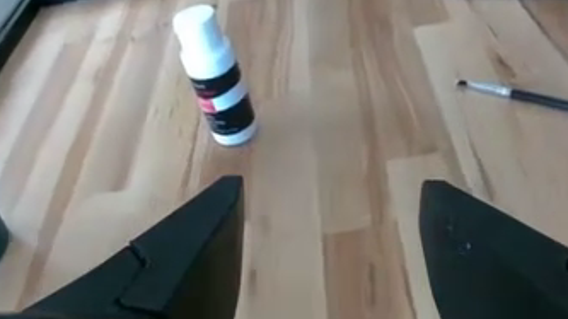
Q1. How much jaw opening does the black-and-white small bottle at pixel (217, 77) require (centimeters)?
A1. Roughly 3.2 centimeters.

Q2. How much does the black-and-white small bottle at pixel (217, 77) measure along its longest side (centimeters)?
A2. Roughly 10.2 centimeters.

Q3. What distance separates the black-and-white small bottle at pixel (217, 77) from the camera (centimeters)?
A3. Roughly 35.9 centimeters.

